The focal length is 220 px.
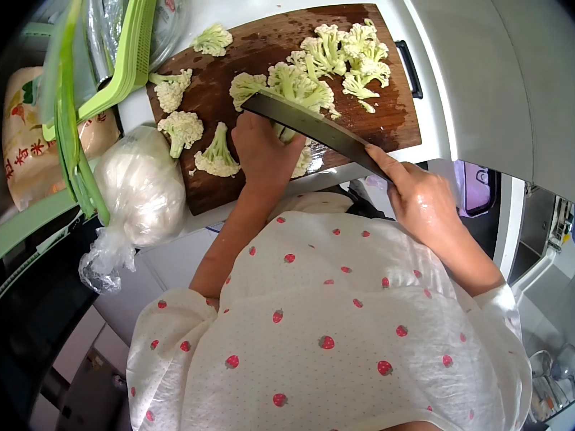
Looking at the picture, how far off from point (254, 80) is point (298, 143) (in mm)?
136

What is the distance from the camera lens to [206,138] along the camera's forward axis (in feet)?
1.098

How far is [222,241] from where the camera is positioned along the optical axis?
0.293 m

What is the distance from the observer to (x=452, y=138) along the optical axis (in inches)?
12.52

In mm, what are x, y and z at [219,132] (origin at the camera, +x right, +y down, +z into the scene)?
(-108, -132, 325)

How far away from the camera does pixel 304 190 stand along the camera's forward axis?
1.282 ft

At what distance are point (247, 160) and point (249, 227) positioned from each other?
85 millimetres

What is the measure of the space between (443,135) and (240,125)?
370 millimetres

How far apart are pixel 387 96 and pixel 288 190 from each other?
0.802 feet

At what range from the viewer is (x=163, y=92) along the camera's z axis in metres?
0.263

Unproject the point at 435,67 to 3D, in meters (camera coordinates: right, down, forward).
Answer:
(0.265, -0.279, 0.272)

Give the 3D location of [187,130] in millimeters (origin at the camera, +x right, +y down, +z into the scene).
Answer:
(-150, -127, 289)

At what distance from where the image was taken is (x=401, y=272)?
171 millimetres

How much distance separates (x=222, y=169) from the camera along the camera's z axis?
1.033 feet

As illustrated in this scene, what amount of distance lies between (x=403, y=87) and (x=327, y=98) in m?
0.160

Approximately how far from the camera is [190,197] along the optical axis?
37.9 centimetres

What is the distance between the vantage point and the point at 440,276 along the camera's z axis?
0.176m
